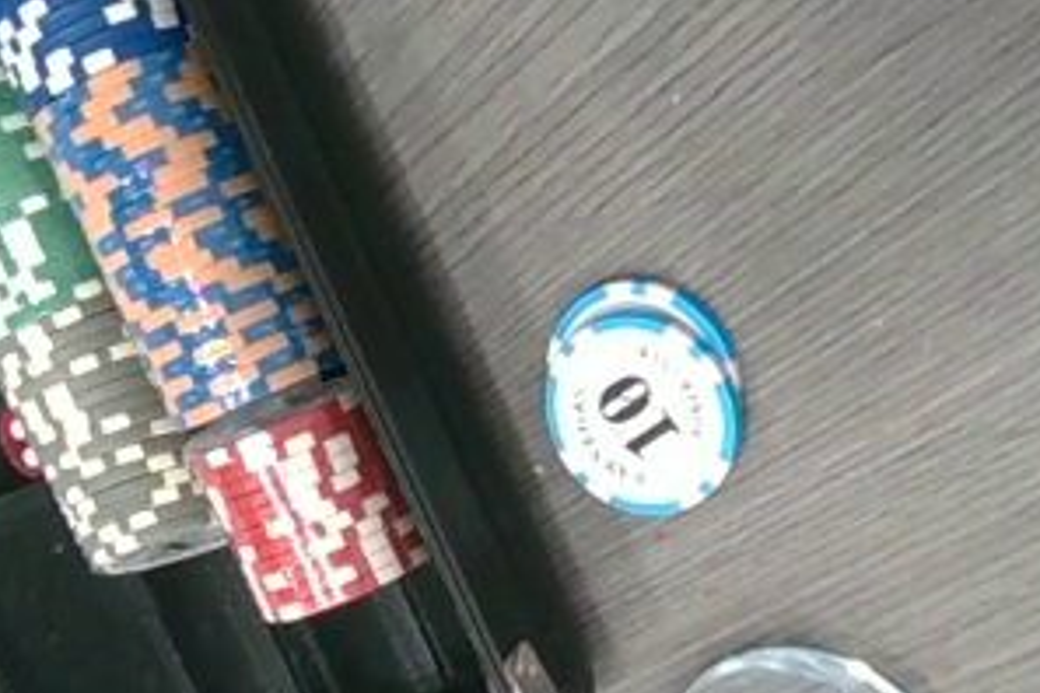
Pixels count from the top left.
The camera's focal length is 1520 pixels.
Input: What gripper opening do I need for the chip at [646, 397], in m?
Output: 0.040 meters
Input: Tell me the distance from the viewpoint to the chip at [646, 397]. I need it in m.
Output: 0.288 meters
